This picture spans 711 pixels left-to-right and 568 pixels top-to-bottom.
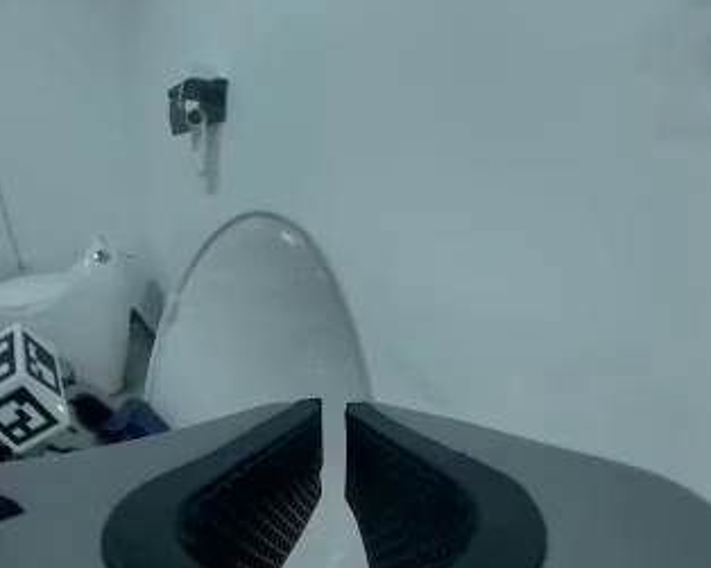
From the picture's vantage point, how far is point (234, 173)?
0.77 metres

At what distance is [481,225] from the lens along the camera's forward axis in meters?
0.41

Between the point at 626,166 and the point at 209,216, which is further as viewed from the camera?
the point at 209,216

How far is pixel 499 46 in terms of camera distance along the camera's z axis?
33.4 cm

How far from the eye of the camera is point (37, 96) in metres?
1.04

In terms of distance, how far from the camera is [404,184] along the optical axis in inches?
18.39

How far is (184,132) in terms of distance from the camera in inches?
29.76

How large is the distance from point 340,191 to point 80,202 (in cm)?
154.0

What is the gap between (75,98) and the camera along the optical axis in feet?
3.84

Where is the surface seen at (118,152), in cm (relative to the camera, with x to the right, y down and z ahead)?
(-118.1, -63.0, 139.2)

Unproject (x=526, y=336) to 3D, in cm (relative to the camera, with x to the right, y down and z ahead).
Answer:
(20.5, 6.6, 39.4)

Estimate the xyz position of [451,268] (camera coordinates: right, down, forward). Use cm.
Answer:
(12.7, -1.9, 44.6)

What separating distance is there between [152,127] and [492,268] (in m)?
1.37

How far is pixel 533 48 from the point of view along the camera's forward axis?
31.0cm

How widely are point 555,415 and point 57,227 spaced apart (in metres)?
1.94

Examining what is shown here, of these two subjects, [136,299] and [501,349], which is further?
[136,299]

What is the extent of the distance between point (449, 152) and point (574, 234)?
0.18m

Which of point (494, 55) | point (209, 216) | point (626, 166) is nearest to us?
point (626, 166)

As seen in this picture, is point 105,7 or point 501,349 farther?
point 105,7

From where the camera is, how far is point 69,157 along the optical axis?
4.051ft

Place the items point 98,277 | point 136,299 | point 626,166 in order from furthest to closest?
point 136,299, point 98,277, point 626,166

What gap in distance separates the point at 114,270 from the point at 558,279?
126.8 centimetres

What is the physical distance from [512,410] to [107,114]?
6.340 feet
